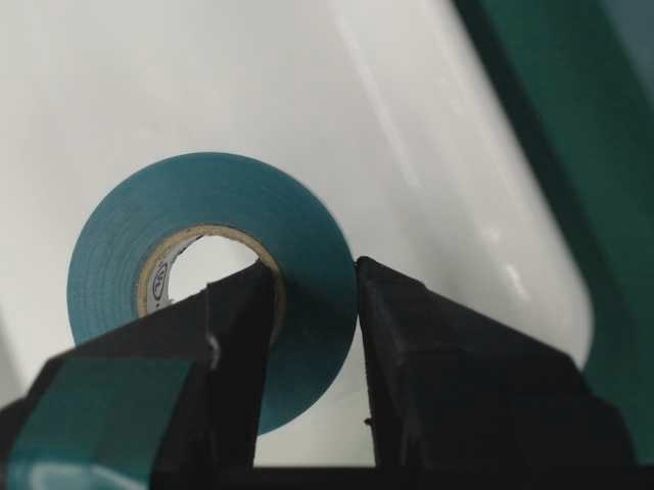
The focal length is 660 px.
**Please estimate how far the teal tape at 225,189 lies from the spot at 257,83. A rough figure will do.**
Around 12 cm.

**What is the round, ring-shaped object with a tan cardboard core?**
It is a roll of tape.

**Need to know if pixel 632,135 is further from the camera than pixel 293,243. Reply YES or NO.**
YES.

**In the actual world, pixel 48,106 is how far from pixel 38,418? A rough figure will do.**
Around 20 cm.

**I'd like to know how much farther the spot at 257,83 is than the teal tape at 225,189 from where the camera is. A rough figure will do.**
Around 11 cm.

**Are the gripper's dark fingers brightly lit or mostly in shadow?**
The gripper's fingers are mostly in shadow.

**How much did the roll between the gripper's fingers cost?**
Can't tell from the photo.

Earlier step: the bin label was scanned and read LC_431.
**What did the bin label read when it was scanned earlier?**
LC_431

